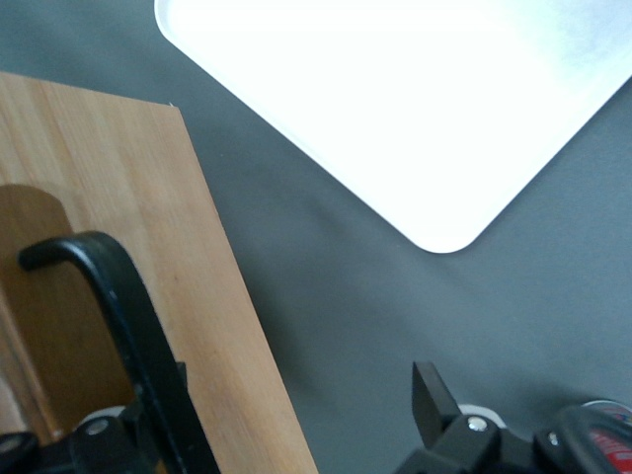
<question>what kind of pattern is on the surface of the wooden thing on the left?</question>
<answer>Light brown wood grain</answer>
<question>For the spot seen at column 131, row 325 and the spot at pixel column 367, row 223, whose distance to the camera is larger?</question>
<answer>the spot at pixel column 367, row 223</answer>
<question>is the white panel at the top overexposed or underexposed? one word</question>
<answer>Overexposed</answer>
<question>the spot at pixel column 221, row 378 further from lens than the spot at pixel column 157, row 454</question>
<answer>yep</answer>
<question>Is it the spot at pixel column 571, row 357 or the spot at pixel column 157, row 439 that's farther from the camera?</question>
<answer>the spot at pixel column 571, row 357</answer>
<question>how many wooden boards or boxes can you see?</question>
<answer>There is one.</answer>
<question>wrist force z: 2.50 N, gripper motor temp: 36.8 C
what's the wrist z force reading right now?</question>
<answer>2.50 N</answer>
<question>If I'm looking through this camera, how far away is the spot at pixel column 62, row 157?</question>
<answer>0.155 m</answer>
